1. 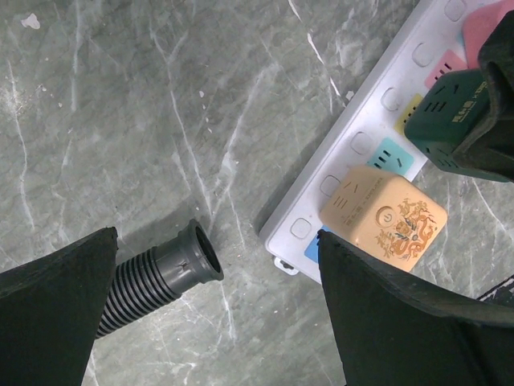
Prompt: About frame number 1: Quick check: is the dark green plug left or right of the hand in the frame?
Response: Right

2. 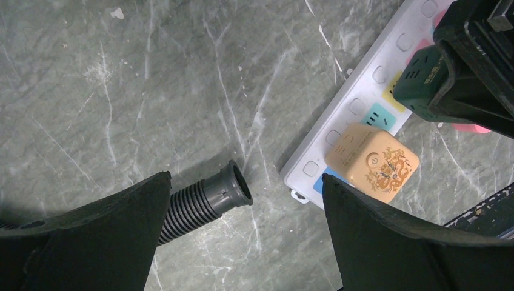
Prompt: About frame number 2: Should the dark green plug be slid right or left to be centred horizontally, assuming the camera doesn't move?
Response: Left

